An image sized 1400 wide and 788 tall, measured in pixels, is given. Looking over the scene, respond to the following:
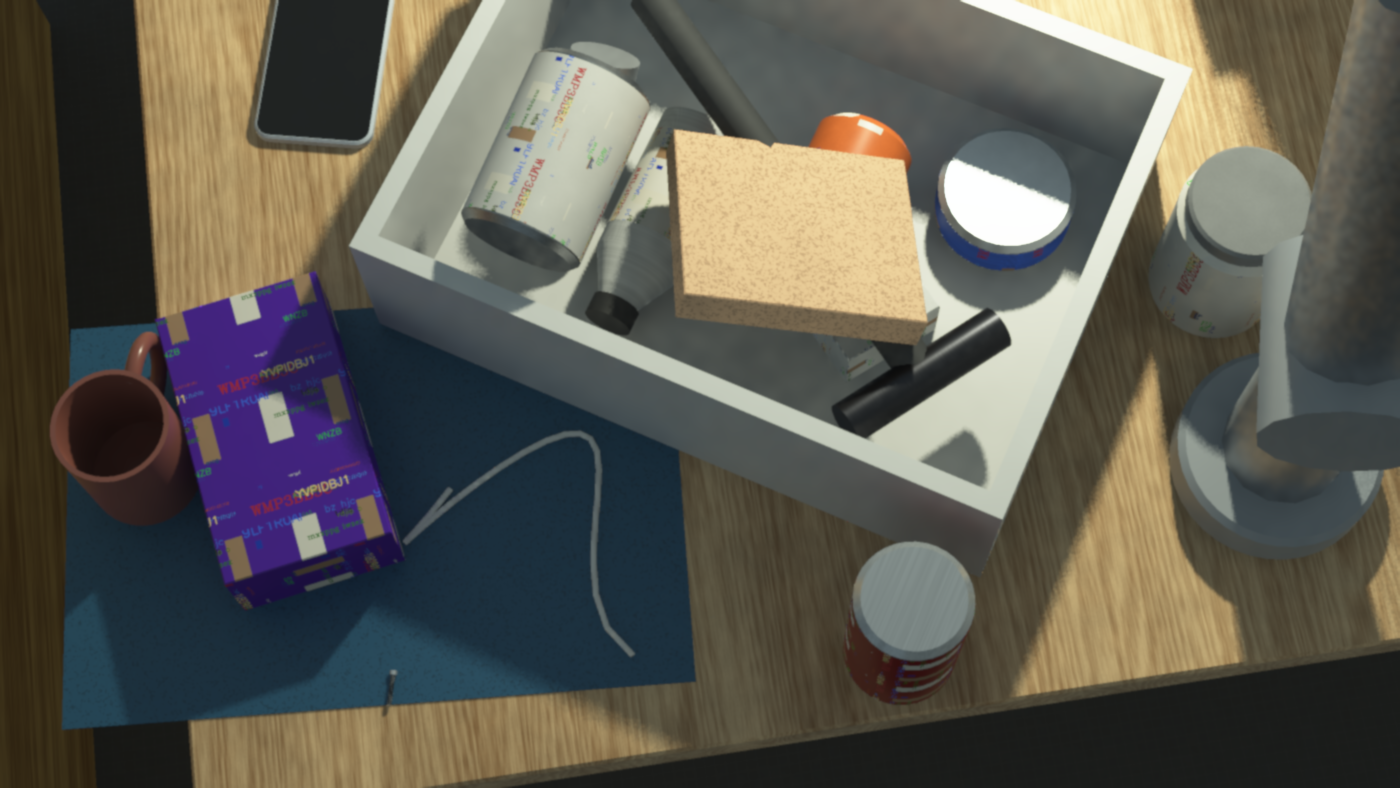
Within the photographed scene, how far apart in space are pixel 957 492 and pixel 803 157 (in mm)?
235

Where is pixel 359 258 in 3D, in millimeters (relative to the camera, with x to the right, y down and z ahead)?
(-196, -78, 1310)

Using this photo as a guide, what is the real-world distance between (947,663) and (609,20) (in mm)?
491

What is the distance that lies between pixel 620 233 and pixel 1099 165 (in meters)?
0.311

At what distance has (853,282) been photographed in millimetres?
1296

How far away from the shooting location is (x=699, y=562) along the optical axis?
4.448 ft

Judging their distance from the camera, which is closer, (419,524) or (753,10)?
(419,524)

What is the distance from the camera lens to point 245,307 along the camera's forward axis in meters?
1.350

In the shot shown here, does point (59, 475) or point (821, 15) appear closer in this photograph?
point (821, 15)

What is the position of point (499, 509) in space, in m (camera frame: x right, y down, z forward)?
(-0.121, 0.069, 1.368)

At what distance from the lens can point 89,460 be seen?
1.366 m

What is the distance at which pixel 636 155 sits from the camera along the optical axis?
1443mm

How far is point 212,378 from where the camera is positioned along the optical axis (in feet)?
4.380

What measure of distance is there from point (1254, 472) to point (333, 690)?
0.549 meters

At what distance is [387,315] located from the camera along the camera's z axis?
138.8cm

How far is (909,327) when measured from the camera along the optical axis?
4.247 ft

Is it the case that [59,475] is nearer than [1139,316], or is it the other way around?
[1139,316]
